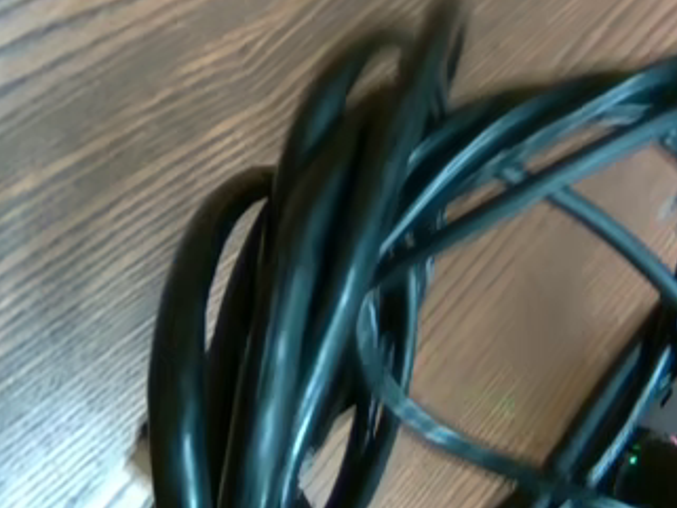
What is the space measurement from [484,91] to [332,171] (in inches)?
10.36

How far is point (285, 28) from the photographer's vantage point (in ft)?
0.814

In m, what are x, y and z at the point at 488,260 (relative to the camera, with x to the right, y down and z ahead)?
(0.071, 0.003, 0.347)

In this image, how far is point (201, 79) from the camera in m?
0.227

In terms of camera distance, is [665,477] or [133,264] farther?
[665,477]

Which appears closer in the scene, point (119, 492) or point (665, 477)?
point (119, 492)

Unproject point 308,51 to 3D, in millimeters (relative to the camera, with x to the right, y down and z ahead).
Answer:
(-12, -75, 256)

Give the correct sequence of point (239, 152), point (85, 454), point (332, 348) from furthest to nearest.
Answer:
point (239, 152)
point (85, 454)
point (332, 348)

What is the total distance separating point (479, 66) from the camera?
0.323 meters

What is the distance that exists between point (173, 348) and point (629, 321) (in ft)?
1.409

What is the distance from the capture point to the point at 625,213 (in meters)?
0.431

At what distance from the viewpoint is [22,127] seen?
0.189 m

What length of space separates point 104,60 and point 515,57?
0.683 ft

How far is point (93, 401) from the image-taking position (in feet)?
0.706

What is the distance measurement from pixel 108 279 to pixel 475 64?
195 mm

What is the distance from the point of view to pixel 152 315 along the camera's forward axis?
22.6 centimetres

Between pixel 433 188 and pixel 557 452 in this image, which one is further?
pixel 557 452

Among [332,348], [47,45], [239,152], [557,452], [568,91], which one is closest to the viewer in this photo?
[332,348]

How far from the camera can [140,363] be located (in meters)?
0.225

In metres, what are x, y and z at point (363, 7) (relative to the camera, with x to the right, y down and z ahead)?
(0.009, -0.096, 0.272)

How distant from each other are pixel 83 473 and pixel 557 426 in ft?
0.950

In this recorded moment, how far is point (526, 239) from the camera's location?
0.366 m

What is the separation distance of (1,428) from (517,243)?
261 mm
